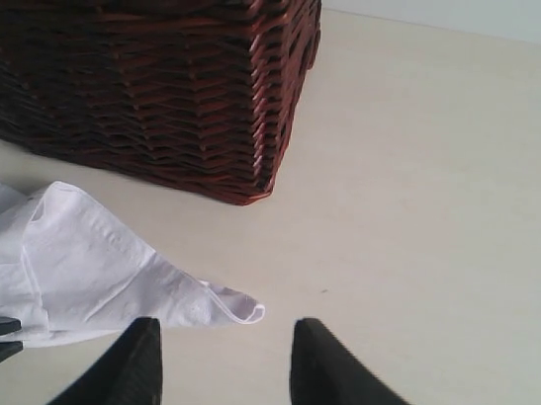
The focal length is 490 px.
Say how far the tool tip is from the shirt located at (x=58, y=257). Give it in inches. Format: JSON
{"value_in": 13.1}
